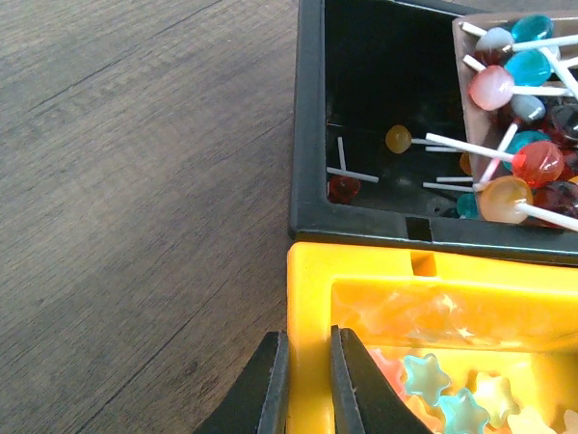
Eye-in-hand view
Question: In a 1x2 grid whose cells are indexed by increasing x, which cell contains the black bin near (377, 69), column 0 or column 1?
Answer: column 1

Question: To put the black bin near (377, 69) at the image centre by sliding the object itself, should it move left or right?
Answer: left

